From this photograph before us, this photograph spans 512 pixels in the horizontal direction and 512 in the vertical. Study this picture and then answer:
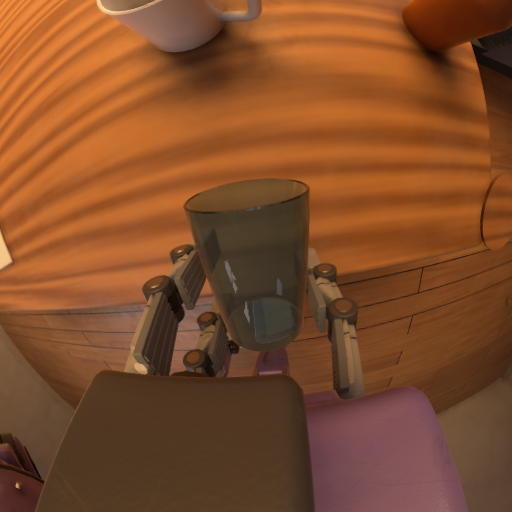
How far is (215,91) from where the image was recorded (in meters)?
0.167

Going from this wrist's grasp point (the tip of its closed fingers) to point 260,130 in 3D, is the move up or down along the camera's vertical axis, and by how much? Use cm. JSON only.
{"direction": "up", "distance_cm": 13.1}

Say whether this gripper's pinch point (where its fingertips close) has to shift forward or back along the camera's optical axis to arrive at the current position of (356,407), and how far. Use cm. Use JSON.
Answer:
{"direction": "back", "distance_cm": 12.0}

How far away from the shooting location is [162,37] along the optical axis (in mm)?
110

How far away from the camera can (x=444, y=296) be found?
2.614 ft

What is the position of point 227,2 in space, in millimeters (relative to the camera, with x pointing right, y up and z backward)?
(-28, 251, -118)

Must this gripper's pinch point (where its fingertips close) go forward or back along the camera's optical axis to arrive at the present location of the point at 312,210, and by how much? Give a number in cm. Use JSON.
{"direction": "forward", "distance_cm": 6.0}

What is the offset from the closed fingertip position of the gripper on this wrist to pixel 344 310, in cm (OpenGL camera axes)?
(3.8, -0.8, 5.7)

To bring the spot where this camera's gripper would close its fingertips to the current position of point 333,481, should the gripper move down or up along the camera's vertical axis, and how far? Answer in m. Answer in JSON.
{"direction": "down", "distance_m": 0.019}

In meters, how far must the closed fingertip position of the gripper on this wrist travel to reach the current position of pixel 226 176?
0.109

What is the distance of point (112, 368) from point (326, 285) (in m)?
1.618

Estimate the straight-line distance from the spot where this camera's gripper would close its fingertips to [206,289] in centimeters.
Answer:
12.5

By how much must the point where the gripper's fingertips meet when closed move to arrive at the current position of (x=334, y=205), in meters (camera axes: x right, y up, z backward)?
(0.074, 0.067, -0.057)

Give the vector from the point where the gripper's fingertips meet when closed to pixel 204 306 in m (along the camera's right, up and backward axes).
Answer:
(-0.206, -0.181, -0.702)

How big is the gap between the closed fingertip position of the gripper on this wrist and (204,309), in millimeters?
764

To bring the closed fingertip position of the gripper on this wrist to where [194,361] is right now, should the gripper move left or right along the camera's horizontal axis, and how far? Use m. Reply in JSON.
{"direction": "left", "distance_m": 0.039}

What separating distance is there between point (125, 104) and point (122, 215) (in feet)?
0.409

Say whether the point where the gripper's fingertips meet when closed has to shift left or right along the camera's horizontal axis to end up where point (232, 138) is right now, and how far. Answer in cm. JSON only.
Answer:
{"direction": "left", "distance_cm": 2.5}

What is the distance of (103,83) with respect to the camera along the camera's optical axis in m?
0.155

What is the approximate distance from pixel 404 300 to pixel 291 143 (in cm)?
91.6
